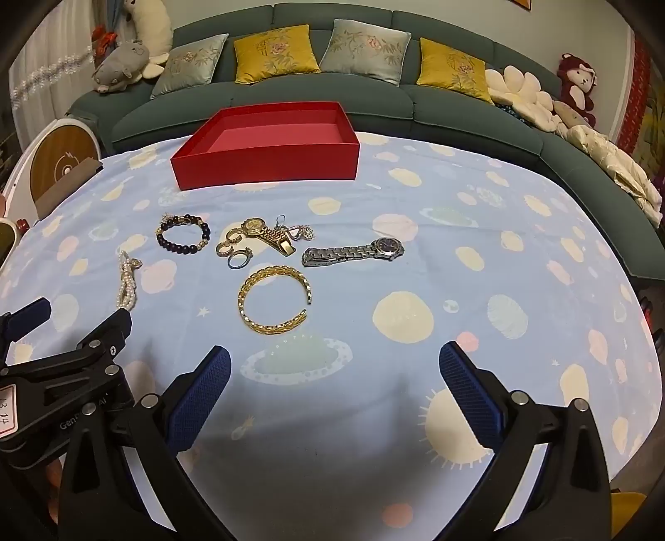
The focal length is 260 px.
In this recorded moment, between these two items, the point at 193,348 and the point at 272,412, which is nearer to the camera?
the point at 272,412

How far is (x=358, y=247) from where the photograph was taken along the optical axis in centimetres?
23.0

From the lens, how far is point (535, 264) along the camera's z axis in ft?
0.77

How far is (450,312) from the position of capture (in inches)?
7.52

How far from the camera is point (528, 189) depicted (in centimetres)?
36.1

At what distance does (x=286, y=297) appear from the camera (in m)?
0.20

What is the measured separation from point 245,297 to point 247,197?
0.455ft

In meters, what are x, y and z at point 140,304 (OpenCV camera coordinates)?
(-0.171, 0.030, 0.178)

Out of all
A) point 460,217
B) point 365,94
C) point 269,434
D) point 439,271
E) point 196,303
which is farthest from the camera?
point 365,94

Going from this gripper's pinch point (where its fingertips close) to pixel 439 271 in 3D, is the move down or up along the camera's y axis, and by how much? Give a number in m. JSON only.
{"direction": "up", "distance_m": 0.035}

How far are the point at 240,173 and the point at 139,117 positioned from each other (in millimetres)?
1089

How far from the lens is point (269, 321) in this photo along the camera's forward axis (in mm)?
181

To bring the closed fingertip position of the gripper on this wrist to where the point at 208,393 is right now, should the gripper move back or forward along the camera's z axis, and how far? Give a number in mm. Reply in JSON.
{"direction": "back", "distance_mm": 47}

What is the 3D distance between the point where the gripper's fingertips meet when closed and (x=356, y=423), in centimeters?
5.9

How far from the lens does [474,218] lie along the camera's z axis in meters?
0.28

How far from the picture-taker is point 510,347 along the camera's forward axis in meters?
0.17

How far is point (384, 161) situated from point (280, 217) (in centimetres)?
19.5

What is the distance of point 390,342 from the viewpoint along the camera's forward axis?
174 mm

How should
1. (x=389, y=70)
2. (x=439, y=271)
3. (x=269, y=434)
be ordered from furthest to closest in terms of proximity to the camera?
(x=389, y=70), (x=439, y=271), (x=269, y=434)

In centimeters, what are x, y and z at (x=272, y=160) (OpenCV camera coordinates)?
(-7.2, -13.0, 27.8)

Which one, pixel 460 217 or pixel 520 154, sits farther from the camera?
pixel 520 154

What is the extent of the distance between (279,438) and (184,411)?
86mm

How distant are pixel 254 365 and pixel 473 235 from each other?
253 millimetres

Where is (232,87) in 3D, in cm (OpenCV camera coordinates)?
(-44.1, -80.5, 85.6)

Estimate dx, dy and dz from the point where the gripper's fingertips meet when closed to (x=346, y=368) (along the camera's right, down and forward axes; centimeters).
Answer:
(0.8, 2.8, 3.1)

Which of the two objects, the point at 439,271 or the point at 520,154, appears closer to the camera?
the point at 439,271

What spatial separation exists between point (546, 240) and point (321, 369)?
34.2 centimetres
